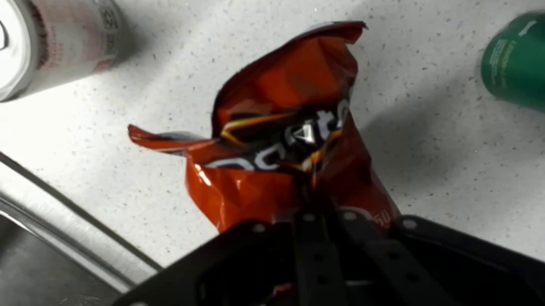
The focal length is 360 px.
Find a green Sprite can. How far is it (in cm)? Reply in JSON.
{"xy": [518, 63], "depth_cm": 20.0}
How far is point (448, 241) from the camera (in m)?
0.111
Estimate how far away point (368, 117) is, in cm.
25.3
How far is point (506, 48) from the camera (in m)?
0.210
